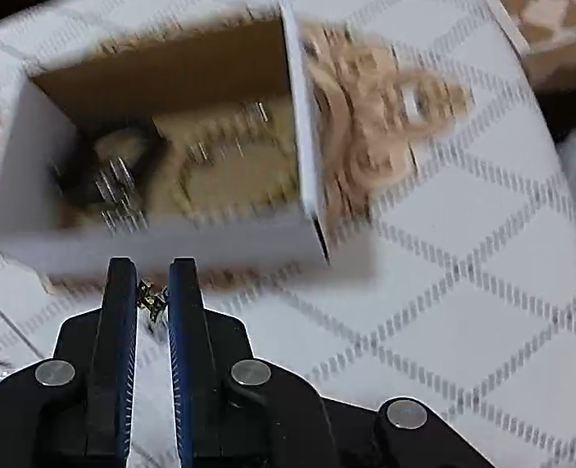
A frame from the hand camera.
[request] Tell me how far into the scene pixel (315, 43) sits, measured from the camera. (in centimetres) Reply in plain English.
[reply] From the viewpoint of this photo, pixel (315, 43) is 33.0 centimeters away.
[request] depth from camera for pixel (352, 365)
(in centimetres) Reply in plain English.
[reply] The camera is separated from pixel (352, 365) by 25.4 centimeters.
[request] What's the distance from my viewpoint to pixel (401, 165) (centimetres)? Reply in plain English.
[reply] Looking through the camera, pixel (401, 165) is about 28.8 centimeters away.
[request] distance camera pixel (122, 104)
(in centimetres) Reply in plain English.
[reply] In this image, the depth of pixel (122, 104) is roughly 31.6 centimeters.
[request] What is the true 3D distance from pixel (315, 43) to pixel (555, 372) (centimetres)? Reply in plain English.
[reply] Straight-line distance, pixel (315, 43) to pixel (555, 372): 25.6 centimeters.
